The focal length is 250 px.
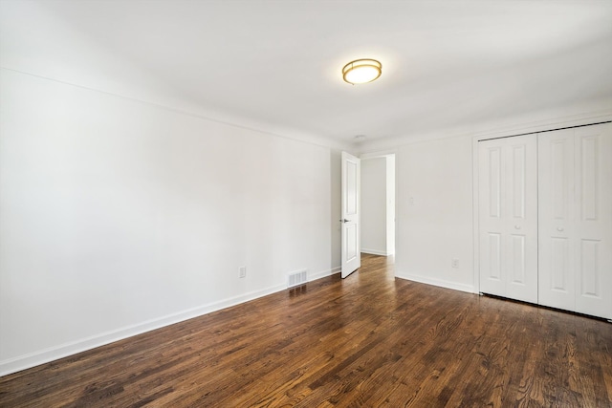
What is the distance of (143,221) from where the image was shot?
2.51m

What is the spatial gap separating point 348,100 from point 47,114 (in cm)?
266

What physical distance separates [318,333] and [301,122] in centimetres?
259

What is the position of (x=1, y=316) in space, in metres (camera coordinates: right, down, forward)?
(-2.23, 0.83, 1.87)

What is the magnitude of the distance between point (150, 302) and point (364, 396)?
7.02ft

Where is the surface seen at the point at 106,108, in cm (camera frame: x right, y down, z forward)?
(-180, -86, 230)

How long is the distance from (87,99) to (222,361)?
2.49m

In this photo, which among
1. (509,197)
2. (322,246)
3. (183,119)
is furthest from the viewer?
(322,246)

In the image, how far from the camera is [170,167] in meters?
2.67

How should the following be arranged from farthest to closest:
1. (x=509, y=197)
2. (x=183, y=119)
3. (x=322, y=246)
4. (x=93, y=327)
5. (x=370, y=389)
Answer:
(x=322, y=246)
(x=509, y=197)
(x=183, y=119)
(x=93, y=327)
(x=370, y=389)

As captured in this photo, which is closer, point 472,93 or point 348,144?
point 472,93

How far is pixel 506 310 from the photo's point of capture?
9.77ft

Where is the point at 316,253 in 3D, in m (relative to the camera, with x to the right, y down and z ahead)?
(0.17, 0.83, 4.26)

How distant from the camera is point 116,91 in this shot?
2328 mm

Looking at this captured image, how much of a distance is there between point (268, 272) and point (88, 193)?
218cm

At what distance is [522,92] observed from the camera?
8.32 feet

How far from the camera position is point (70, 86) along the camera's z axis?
2127mm

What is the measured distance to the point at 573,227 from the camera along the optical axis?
9.52 feet

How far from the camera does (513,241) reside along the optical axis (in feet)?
10.8

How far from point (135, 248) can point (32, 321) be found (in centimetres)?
83

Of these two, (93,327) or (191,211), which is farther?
(191,211)

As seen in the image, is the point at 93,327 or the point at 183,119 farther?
the point at 183,119

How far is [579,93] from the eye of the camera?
8.40 ft
